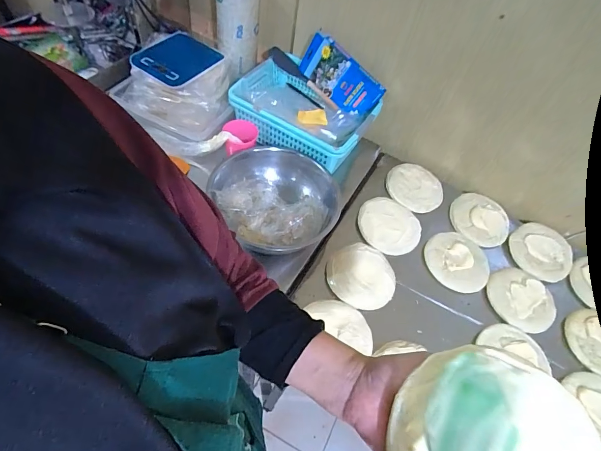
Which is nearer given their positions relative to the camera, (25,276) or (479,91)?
(25,276)

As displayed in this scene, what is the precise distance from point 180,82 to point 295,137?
0.272 meters

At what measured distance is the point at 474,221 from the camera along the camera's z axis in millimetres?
852

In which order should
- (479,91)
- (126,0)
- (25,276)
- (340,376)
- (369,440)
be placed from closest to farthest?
(25,276) < (369,440) < (340,376) < (479,91) < (126,0)

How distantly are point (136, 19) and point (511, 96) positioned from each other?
89.3 centimetres

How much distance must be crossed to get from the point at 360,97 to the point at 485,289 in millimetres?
525

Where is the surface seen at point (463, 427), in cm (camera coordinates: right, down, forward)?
(10.7, 13.3, 23.2)

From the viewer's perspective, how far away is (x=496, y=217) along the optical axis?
865 mm

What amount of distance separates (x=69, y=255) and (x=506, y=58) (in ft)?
2.652

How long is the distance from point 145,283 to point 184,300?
51 mm

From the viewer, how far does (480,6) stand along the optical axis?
0.678 metres

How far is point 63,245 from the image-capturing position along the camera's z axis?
0.154 m

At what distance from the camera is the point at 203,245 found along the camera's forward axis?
27.3cm

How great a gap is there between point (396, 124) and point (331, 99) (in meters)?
0.186

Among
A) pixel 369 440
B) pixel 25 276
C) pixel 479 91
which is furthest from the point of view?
pixel 479 91

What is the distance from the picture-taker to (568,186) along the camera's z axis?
0.800 m

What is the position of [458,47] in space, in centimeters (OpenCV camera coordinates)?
(33.7, -38.1, 75.1)

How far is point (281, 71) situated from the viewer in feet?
2.994

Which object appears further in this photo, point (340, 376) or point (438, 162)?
point (438, 162)

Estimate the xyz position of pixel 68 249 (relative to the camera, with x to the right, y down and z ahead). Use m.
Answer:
(-0.103, 0.010, 0.156)

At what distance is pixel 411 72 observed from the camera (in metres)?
0.855

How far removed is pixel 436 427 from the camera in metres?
0.236

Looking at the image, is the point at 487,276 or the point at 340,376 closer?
the point at 340,376
